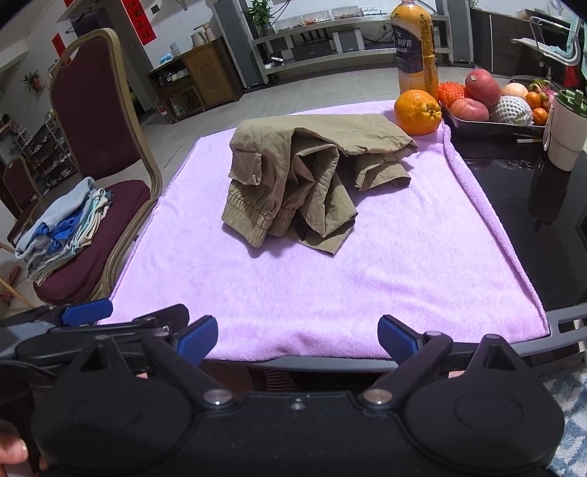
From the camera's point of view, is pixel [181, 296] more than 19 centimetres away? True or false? True
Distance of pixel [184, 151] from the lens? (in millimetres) 1680 millimetres
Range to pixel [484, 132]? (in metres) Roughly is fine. 0.40 metres
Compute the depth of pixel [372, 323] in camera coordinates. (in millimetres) 276 millimetres
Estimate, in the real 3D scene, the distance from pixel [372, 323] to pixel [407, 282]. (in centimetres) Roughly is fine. 6 centimetres
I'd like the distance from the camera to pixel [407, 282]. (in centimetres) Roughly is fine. 29 centimetres
